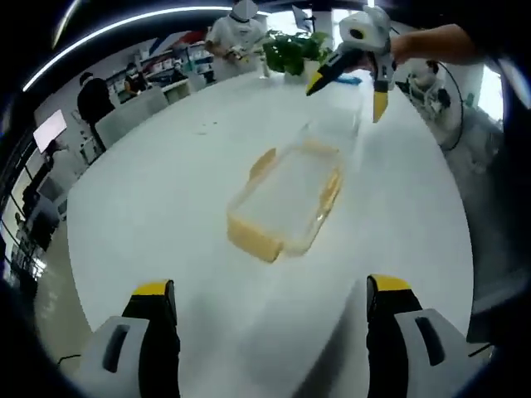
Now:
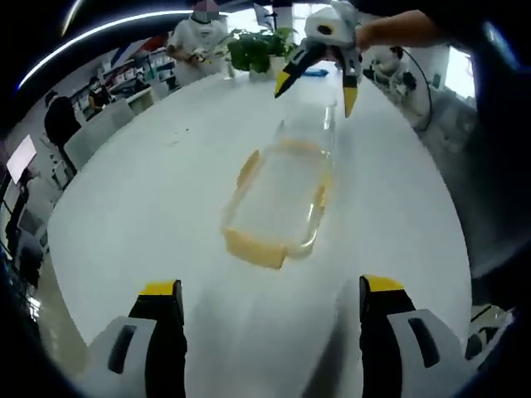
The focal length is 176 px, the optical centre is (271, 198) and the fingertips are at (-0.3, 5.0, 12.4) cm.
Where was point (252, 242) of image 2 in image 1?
[253, 234]
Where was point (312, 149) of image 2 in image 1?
[332, 152]
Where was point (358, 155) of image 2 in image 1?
[378, 162]
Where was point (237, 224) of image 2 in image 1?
[242, 215]
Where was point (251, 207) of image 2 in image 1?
[259, 201]
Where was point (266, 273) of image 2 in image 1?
[261, 264]
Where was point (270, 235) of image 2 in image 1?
[271, 228]
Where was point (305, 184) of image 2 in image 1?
[316, 184]
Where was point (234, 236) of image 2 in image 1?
[237, 227]
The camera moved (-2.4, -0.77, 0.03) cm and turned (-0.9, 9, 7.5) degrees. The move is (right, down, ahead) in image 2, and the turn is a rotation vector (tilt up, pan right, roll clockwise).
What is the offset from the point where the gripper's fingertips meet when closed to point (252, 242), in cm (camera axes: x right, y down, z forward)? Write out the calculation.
Same point in image 1: (253, 234)
Lens distortion: small
Corrected for the turn = (253, 234) rotated by (0.9, -9, -7.5) degrees = (229, 236)
Disparity in x = 229 - 252 = -23 px
Pixels from centre = 229 - 271 = -42 px
Depth = (focal length × move right - pixels from centre × move ahead) / disparity = (176 × (-2.4) - (-42) × 0.03) / (-23) = (-422.4 - (-1.26)) / (-23) = -421.14 / (-23) = 18.3 cm
Right of the camera = (x - centre x) × depth / focal length = (252 - 271) × 18.3 / 176 = -2.0 cm
Down from the camera = (y - centre y) × depth / focal length = (242 - 198) × 18.3 / 176 = 4.6 cm
From the fingertips = (right, down, depth) - fingertips = (-2.0, 4.6, 18.3) - (-0.3, 5.0, 12.4) = (-1.7, -0.4, 5.9) cm
Between the fingers? no
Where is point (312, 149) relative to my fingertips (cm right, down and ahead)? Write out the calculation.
Same point in image 1: (332, 152)
Lens distortion: too large to triangulate
Depth by eye ≈ 28.2 cm
Right of the camera ≈ 6.9 cm
Down from the camera ≈ -8.2 cm
From the fingertips = (right, down, depth) - fingertips = (6.9, -8.2, 28.2) - (-0.3, 5.0, 12.4) = (7.2, -13.2, 15.8) cm
Between the fingers? no
